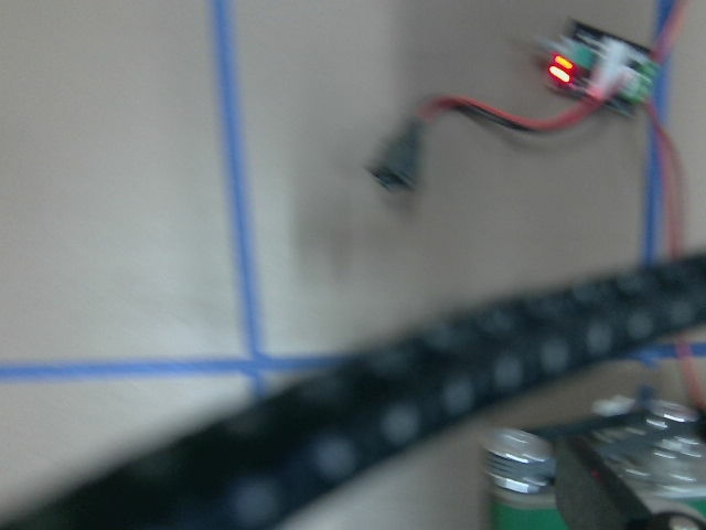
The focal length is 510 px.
In camera coordinates, the spot at column 74, row 231 has a depth of 28.5 cm.
The scene depth at the spot at column 243, row 108 is 27.7 cm.
In camera coordinates, the spot at column 8, row 187 has a depth of 27.9 cm.
The Euclidean distance from the spot at column 532, row 265 to the spot at column 407, row 279 measures 7.4 cm.
Going straight from the spot at column 243, row 108 to the spot at column 74, row 231 covers 11.7 cm.
The photo places the spot at column 532, row 265 at a depth of 30.1 cm.
Judging by eye, the spot at column 312, row 117 is 28.0 cm from the camera.
